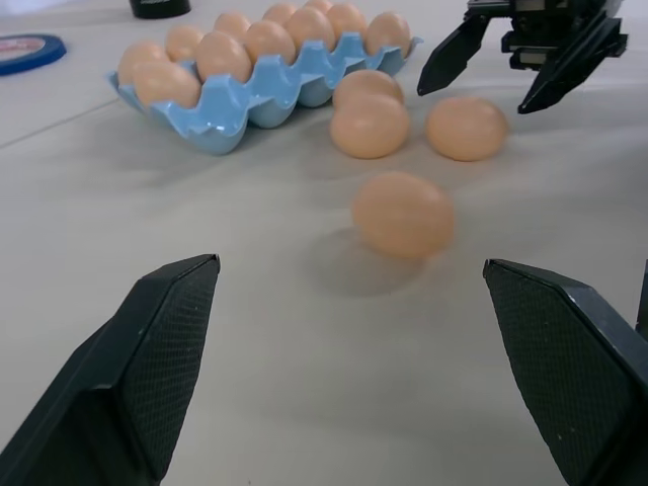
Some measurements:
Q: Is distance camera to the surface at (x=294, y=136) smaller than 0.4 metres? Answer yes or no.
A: Yes.
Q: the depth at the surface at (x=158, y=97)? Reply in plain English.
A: Close to 0.263 metres.
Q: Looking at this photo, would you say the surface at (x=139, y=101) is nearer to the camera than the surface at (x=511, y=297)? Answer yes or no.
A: No.
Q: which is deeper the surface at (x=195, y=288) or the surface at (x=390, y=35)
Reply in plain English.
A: The more distant is the surface at (x=390, y=35).
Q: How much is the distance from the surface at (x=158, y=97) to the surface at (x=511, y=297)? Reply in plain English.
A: I get 0.254 metres.
